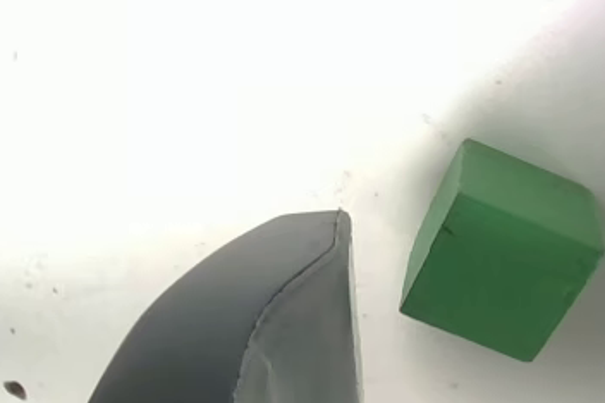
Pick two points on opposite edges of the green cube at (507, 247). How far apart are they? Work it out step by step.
True size ≈ 5.3 cm
Opposite edges: (469, 340), (541, 169)
Size in the image = √((541 - 469)² + (340 - 169)²) = 186 px
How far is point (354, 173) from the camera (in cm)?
20.9
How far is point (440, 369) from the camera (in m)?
0.243
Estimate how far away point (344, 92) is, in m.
0.196
